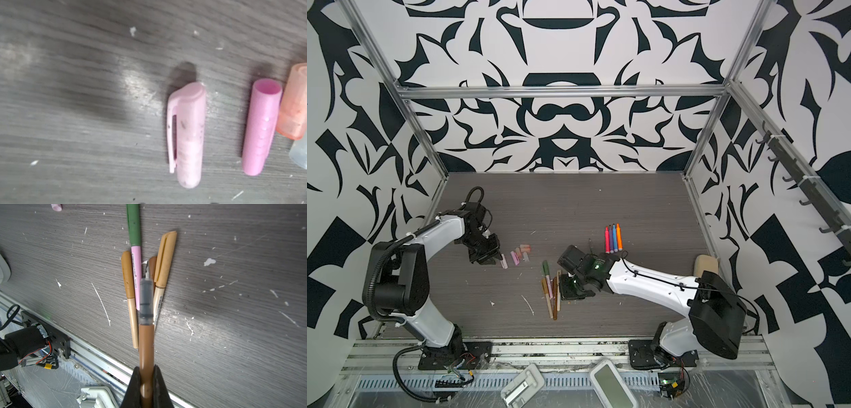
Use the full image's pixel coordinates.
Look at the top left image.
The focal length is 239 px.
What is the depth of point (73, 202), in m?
0.13
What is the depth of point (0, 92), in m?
0.09
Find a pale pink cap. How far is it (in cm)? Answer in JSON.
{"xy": [187, 135], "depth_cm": 10.8}
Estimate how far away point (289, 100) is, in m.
0.12
